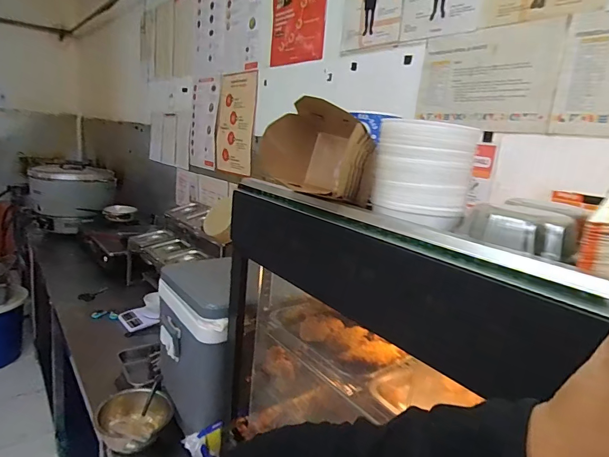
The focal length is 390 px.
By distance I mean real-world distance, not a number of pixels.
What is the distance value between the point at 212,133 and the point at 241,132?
266 millimetres

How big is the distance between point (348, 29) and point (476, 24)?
1.350ft

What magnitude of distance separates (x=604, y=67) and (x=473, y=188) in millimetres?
307

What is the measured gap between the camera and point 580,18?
697mm

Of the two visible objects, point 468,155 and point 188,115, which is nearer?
point 468,155

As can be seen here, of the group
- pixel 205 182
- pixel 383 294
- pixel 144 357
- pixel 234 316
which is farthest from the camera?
pixel 205 182

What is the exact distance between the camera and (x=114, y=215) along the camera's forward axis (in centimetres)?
236.2

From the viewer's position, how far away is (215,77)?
1790 millimetres

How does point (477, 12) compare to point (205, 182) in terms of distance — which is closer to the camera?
point (477, 12)

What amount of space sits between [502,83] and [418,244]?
1.896 ft

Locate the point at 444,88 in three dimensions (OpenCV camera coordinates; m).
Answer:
(0.328, -0.327, 0.917)

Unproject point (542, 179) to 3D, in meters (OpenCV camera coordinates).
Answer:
(0.464, -0.095, 0.763)

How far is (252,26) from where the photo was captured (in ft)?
4.991

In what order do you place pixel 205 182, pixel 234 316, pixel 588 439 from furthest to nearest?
pixel 205 182 → pixel 234 316 → pixel 588 439

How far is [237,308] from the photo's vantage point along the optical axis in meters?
0.766

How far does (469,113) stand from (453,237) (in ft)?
1.852

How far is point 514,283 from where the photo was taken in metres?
0.356

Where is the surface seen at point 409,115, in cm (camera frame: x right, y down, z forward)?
(27.3, -29.3, 101.4)

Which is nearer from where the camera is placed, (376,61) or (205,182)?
(376,61)

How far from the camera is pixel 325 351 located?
0.645 metres

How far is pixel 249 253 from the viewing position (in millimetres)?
767

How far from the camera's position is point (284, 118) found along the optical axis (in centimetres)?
55.7

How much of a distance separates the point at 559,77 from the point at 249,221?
2.107 ft
